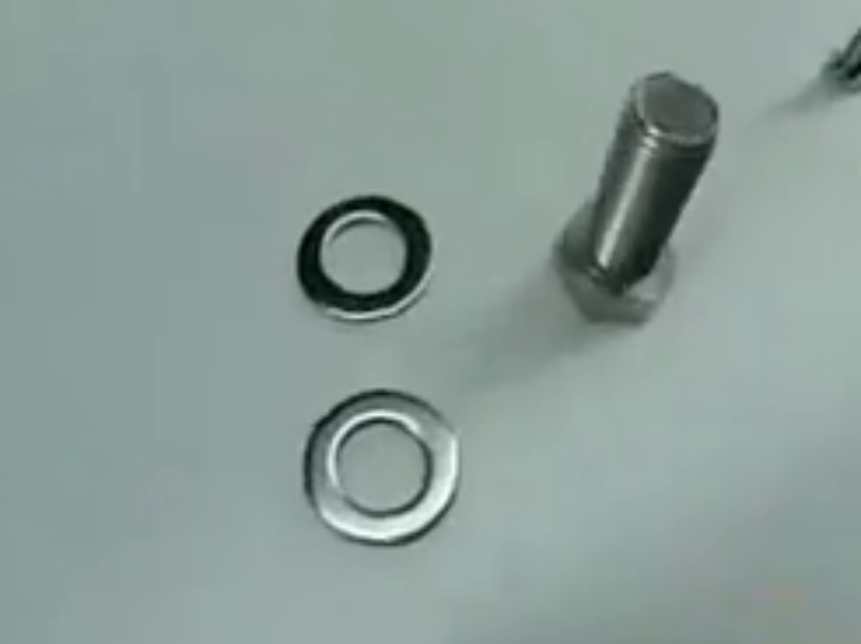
Q: Sweeping a sheet leftward across the whole view, which ends up covered first: the washer at [383, 407] or the metal cylinder at [663, 141]?
A: The metal cylinder.
Q: If the washer at [383, 407] were pushed sideways until it fit snugly against the metal cylinder at [663, 141], which way would it travel in the photo, right or left?
A: Right.
